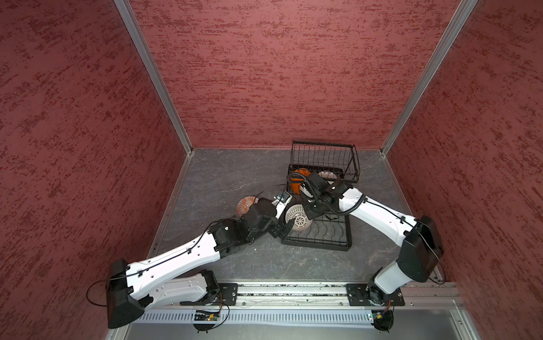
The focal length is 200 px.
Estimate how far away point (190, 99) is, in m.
1.020
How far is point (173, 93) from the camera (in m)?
0.995
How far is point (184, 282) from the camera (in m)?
0.581
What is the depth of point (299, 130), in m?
1.161
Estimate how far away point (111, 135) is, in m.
0.692
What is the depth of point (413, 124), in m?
1.032
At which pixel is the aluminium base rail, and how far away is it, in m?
(251, 295), 0.763 m
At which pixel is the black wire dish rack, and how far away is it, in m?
(332, 230), 0.906 m
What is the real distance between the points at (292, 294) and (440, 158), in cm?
81.0
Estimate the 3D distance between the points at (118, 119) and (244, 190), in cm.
58.1
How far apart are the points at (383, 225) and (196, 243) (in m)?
0.453
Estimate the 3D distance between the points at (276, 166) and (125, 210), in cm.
70.7
